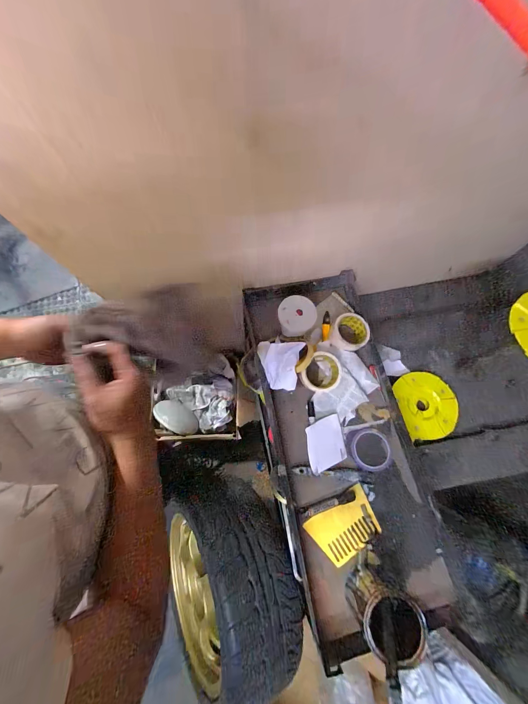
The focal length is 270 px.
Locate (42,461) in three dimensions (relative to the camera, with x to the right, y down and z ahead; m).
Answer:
(-0.227, 0.111, 0.272)

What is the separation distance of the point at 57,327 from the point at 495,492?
1.008 metres

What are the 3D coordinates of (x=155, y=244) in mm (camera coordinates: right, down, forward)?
(-227, -224, 557)

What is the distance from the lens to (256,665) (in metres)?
0.695

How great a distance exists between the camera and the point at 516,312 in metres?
0.545

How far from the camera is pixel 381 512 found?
58.8cm

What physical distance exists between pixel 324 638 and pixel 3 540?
613 mm

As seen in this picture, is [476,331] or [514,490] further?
[476,331]

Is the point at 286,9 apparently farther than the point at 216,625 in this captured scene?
No

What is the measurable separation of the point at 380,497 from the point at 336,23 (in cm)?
78.0

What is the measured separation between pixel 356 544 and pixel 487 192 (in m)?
0.839

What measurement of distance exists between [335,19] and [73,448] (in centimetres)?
57.1

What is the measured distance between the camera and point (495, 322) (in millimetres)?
763

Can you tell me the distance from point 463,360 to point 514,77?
2.100 feet

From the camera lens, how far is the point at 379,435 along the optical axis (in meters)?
0.648

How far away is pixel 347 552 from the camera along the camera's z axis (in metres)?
0.559

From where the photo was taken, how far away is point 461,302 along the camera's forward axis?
0.812 m

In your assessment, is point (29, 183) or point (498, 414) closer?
point (29, 183)

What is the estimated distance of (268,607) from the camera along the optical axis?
2.515 feet

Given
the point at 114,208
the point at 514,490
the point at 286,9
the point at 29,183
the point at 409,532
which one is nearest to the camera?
the point at 286,9

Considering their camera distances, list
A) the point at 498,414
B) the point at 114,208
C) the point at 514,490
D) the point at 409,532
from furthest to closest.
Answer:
the point at 498,414 → the point at 514,490 → the point at 409,532 → the point at 114,208

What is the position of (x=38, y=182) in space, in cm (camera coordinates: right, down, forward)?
(-33.2, -25.0, 39.3)

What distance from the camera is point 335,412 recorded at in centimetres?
65.3
